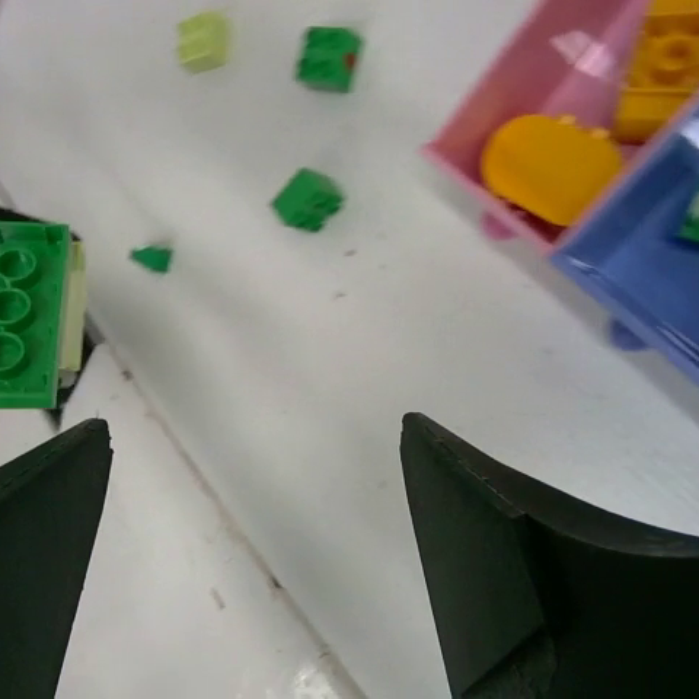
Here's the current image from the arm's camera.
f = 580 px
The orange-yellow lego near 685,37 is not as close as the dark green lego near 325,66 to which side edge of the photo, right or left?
Left
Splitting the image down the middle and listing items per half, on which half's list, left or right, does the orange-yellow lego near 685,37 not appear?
Left
